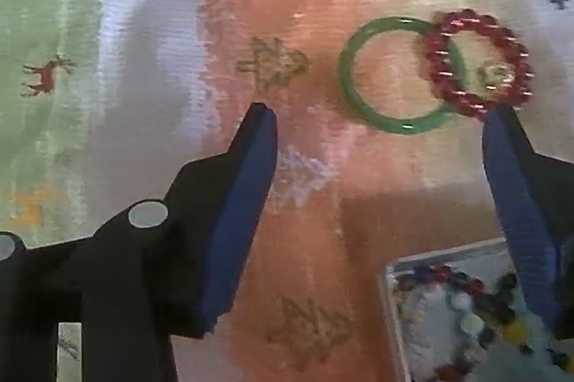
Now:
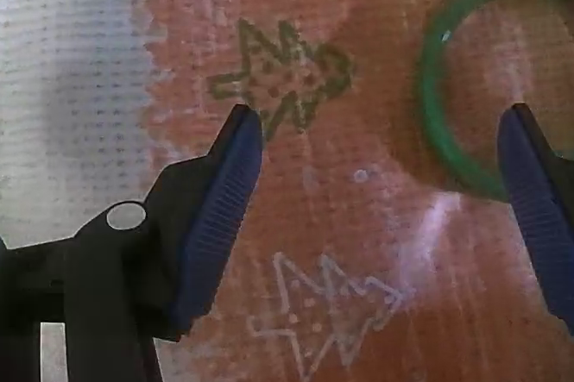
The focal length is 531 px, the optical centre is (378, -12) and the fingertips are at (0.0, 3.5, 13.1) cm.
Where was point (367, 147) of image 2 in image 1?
[315, 97]
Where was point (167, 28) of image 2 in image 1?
[215, 37]
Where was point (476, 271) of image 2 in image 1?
[374, 166]
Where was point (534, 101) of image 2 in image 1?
[405, 83]
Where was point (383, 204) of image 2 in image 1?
[321, 123]
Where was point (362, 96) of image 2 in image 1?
[313, 74]
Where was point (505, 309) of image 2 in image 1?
[391, 190]
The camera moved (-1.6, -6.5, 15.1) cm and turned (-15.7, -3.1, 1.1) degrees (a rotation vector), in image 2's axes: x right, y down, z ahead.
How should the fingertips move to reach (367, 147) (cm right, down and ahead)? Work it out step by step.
Match in image 1: (315, 97)
Lens distortion: small
Without the rotation = (315, 97) rotated by (15.7, 3.1, -1.1) degrees = (346, -49)
Parallax in y = -49 − 147 = -196 px
Pixels from centre = -49 − (-12) = -37 px
Depth = (focal length × move down − pixels from centre × move ahead) ÷ parallax = (531 × (-6.5) − (-37) × 15.1) ÷ (-196) = (-3451.5 − (-558.7)) ÷ (-196) = -2892.8 ÷ (-196) = 14.8 cm
Right of the camera = (x − centre x) × depth ÷ focal length = (367 − 378) × 14.8 ÷ 531 = -0.3 cm
Down from the camera = (y − centre y) × depth ÷ focal length = (147 − (-12)) × 14.8 ÷ 531 = 4.4 cm
Offset = (right, down, depth) − fingertips = (-0.3, 4.4, 14.8) − (0.0, 3.5, 13.1) = (-0.3, 0.9, 1.7) cm
Between the fingers? maybe
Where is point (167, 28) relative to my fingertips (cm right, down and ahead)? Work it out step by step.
Match in image 1: (215, 37)
Lens distortion: large, but it has little effect on this depth
Without the rotation = (215, 37) rotated by (15.7, 3.1, -1.1) degrees = (244, -107)
Parallax in y = -107 − 28 = -135 px
Pixels from centre = -107 − (-12) = -95 px
Depth = (focal length × move down − pixels from centre × move ahead) ÷ parallax = (531 × (-6.5) − (-95) × 15.1) ÷ (-135) = (-3451.5 − (-1434.5)) ÷ (-135) = -2017 ÷ (-135) = 14.9 cm
Right of the camera ≈ -6.3 cm
Down from the camera ≈ 1.2 cm
Offset = (right, down, depth) − fingertips = (-6.3, 1.2, 14.9) − (0.0, 3.5, 13.1) = (-6.3, -2.3, 1.8) cm
Between the fingers? no
